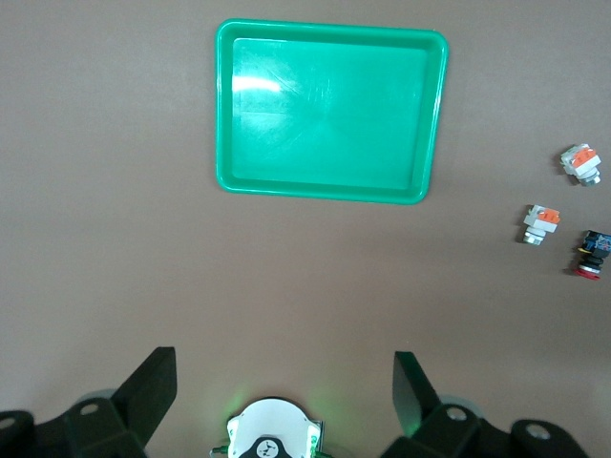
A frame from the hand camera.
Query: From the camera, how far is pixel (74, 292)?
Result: Relative to the camera, pixel (74, 292) sits at a depth of 0.682 m.
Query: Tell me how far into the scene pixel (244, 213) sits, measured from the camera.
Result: From the viewpoint of this photo, pixel (244, 213) is 0.630 m away.
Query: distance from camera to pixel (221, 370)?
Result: The distance between the lens and pixel (221, 370) is 0.724 m.
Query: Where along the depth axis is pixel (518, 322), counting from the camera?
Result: Relative to the camera, pixel (518, 322) sits at a depth of 0.676 m.
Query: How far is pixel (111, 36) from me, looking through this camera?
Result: From the viewpoint of this photo, pixel (111, 36) is 0.556 m away.
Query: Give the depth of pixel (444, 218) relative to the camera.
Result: The range from the camera to pixel (444, 218) is 0.624 m.
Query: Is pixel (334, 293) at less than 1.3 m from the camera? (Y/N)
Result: Y
